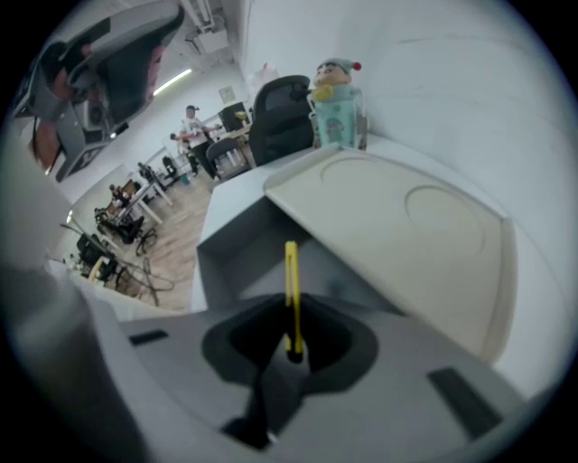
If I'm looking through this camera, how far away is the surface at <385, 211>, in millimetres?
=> Its depth is about 96 millimetres.
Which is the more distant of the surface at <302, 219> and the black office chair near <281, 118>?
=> The black office chair near <281, 118> is the more distant one.
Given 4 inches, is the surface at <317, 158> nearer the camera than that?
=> nope
